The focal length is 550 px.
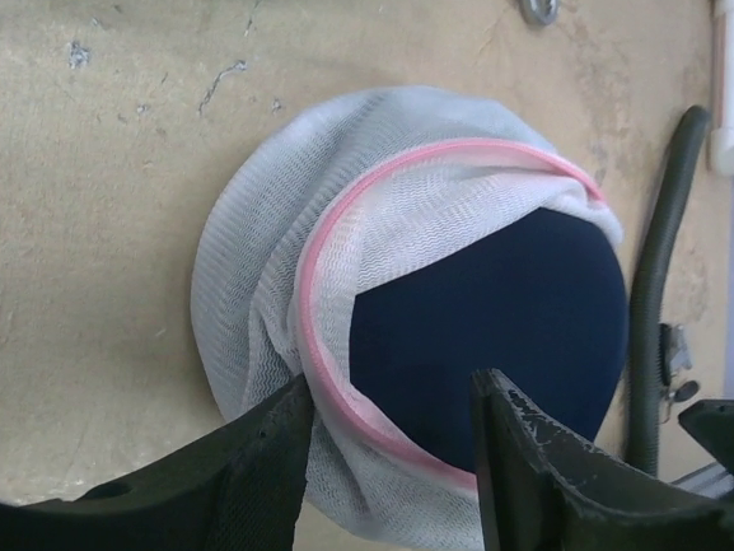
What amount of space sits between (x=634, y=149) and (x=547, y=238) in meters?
0.329

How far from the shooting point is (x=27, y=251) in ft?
0.576

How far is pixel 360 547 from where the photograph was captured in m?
0.257

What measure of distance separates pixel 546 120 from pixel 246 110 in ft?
0.720

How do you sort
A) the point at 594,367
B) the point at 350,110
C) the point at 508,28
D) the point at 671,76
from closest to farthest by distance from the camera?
the point at 594,367
the point at 350,110
the point at 508,28
the point at 671,76

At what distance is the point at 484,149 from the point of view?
17.2 cm

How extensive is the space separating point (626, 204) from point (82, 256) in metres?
0.401

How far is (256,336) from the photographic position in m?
0.160

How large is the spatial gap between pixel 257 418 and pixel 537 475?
5.7 centimetres

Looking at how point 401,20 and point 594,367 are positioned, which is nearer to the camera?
point 594,367

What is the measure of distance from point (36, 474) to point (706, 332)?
62.2cm

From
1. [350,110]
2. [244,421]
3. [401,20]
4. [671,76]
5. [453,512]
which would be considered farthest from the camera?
[671,76]

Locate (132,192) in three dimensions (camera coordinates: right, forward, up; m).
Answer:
(-0.078, 0.195, 0.028)

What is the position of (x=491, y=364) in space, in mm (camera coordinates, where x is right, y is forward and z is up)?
(39, 165, -27)

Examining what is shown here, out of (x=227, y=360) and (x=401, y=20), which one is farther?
(x=401, y=20)

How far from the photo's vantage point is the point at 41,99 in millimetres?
178

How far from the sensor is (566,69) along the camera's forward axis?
373mm

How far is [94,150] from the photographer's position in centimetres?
18.7

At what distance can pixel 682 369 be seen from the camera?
0.505m

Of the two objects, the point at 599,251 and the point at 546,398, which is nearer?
the point at 546,398

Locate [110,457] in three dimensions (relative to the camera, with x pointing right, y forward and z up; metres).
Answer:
(-0.085, 0.190, -0.061)

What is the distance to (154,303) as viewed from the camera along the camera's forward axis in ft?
0.652

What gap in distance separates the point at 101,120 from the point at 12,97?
0.023 m
